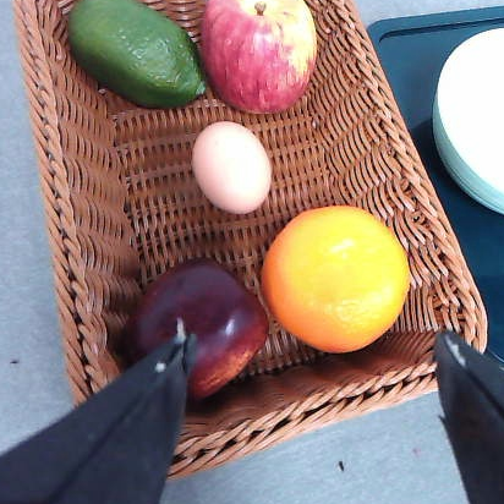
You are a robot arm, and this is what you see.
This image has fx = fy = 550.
### If the image centre were the origin and the x-axis pointed left, would the basket at [127, 213]'s x value be positive or negative? Return JSON.
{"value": "positive"}

### Would cropping away the left half of the photo leave the part of the basket at [127, 213] in it? Return JSON.
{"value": "no"}

### Would moving the orange at [334, 266] rightward in the camera view bring it horizontally closer to the dark maroon apple at [198, 292]? Return JSON.
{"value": "no"}

### If x runs from the photo's left edge rightward, is the orange at [334, 266]'s x minus the dark maroon apple at [198, 292]'s x positive? Return JSON.
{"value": "yes"}

